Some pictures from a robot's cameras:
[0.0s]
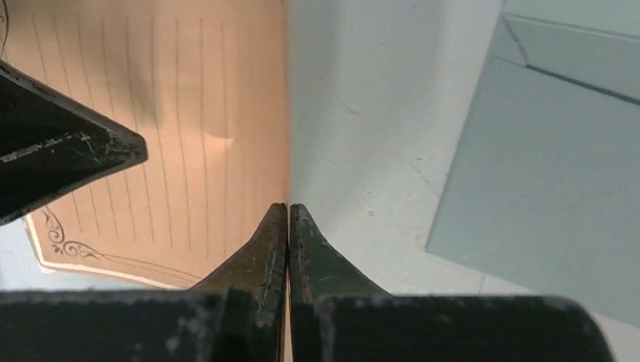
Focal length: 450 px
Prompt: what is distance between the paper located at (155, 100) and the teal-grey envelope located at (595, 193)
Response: Roughly 19.5 centimetres

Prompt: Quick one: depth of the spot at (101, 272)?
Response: Roughly 27.1 centimetres

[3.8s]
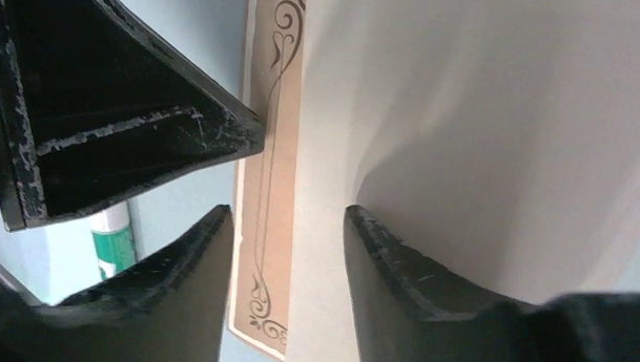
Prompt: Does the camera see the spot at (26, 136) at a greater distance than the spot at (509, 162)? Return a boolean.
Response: False

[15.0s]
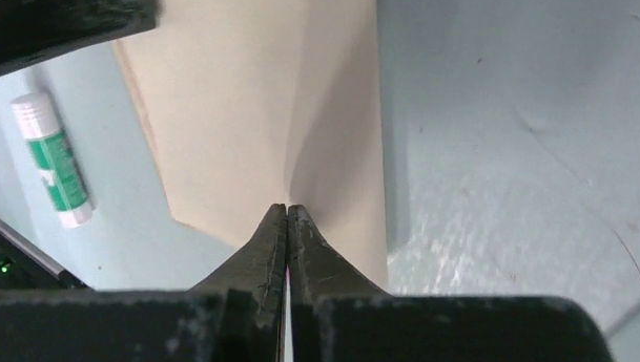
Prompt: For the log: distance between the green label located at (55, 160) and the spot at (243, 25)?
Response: Roughly 16.3 centimetres

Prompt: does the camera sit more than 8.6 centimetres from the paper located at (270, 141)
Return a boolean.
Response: True

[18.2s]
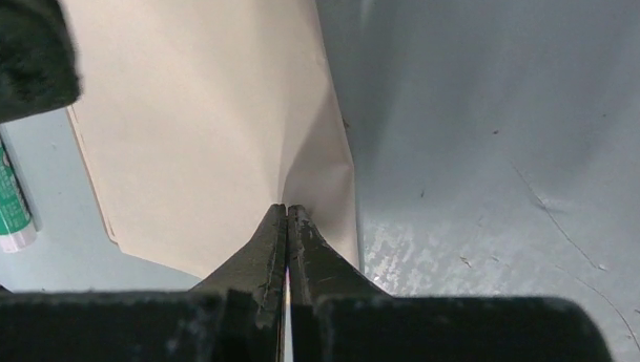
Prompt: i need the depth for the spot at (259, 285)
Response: Roughly 8.2 centimetres

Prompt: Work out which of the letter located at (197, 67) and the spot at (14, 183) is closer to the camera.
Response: The letter located at (197, 67)

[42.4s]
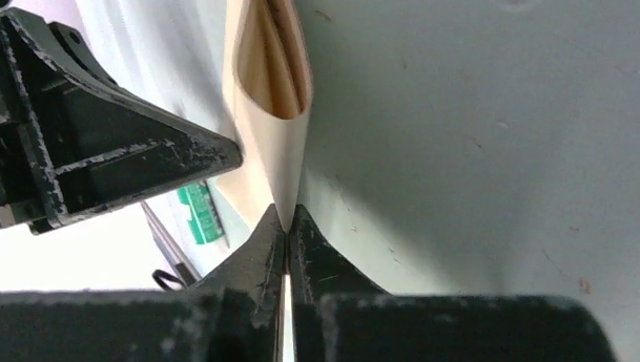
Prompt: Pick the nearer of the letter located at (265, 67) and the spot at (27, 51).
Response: The letter located at (265, 67)

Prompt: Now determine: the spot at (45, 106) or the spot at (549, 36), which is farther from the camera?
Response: The spot at (45, 106)

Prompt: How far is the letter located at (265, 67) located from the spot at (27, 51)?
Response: Roughly 13.0 centimetres

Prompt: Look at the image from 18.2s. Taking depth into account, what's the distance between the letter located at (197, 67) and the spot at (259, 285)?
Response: Roughly 8.5 centimetres

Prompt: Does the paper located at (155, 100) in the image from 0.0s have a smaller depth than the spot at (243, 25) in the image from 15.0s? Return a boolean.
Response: False

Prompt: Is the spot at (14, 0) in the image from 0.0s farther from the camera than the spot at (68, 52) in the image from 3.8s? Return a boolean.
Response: True

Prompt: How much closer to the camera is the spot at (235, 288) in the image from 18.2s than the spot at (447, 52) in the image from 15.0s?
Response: 4.1 centimetres

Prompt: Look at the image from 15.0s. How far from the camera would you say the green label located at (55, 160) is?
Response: Roughly 24.6 centimetres

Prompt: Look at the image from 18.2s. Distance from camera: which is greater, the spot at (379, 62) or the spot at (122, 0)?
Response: The spot at (122, 0)

